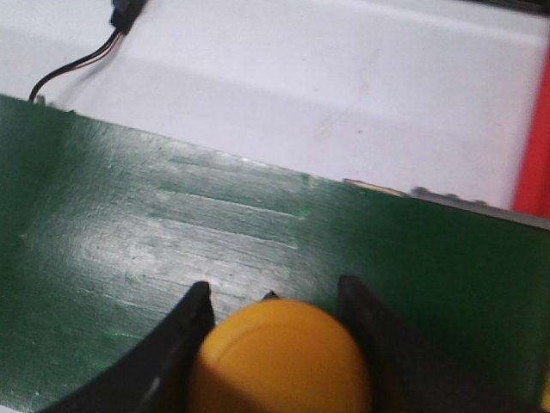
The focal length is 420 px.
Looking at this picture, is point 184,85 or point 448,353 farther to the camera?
point 184,85

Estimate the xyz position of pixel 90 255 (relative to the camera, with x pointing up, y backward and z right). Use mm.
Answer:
(-24, -213, -92)

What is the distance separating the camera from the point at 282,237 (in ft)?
0.679

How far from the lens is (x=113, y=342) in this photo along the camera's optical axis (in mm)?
203

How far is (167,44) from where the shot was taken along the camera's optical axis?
0.320 metres

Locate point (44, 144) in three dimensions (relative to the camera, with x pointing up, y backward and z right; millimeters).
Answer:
(33, -228, -124)

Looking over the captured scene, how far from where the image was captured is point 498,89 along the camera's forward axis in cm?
29.1

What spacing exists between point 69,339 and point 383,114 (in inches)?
9.17

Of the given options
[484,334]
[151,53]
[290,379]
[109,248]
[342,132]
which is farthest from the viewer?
[151,53]

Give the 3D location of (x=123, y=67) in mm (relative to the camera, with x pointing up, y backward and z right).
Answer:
(105, -318, -114)

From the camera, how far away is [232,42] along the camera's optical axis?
316 mm

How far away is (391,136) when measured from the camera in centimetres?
29.0

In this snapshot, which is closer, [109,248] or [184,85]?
[109,248]

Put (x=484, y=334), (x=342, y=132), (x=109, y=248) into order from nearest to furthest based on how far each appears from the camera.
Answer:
1. (x=484, y=334)
2. (x=109, y=248)
3. (x=342, y=132)

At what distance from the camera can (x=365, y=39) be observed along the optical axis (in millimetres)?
308

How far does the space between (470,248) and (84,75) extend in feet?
0.943

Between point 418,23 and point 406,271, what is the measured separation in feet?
0.655

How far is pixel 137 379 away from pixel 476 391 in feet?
0.173

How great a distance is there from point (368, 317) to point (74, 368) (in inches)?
6.60

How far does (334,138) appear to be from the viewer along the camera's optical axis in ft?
0.960

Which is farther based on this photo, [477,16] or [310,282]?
[477,16]

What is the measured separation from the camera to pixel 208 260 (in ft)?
0.682

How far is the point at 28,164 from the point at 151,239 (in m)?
0.080
